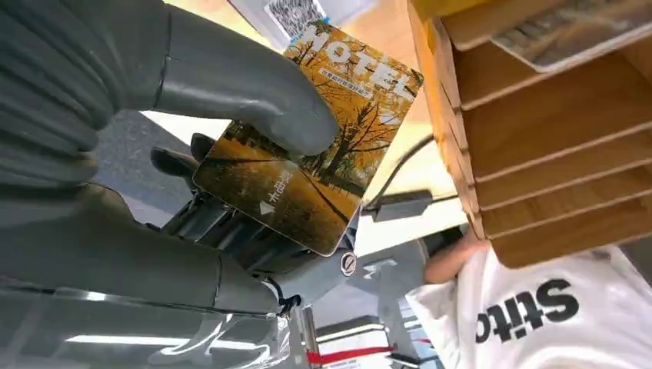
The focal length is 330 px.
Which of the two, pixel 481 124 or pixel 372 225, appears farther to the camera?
pixel 372 225

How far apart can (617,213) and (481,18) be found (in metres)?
0.166

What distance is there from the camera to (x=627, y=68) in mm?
185

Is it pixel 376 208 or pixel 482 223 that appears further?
pixel 376 208

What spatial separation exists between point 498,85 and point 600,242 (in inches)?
5.32

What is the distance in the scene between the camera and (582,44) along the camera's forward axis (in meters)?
0.114

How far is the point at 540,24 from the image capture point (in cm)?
13.5

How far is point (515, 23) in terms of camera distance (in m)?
0.142

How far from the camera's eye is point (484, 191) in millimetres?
209

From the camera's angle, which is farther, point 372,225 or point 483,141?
point 372,225

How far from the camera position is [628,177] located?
0.200m

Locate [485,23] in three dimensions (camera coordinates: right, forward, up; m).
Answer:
(0.071, 0.148, 0.073)

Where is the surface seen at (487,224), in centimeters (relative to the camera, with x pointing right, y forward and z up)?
(11.2, 23.0, -2.6)

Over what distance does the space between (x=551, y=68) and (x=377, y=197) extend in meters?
0.316

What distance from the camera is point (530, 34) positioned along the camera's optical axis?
13.4 centimetres

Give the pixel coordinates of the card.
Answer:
(337,178)

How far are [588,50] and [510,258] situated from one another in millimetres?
170

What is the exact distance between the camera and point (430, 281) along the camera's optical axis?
94.5 cm
